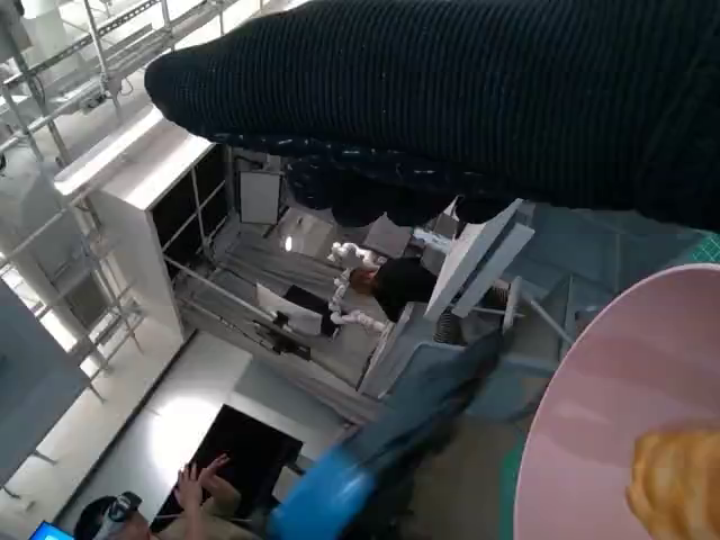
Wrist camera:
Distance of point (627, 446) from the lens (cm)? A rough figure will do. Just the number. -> 30
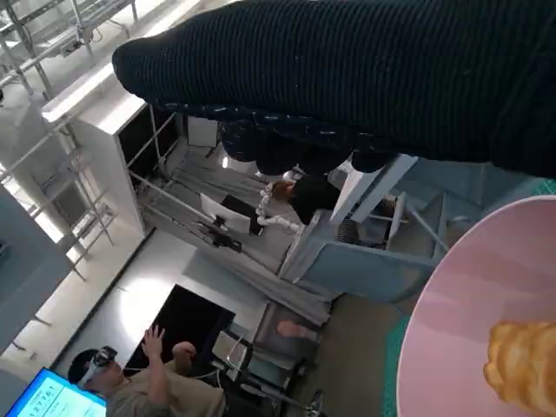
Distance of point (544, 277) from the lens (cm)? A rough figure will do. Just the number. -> 27
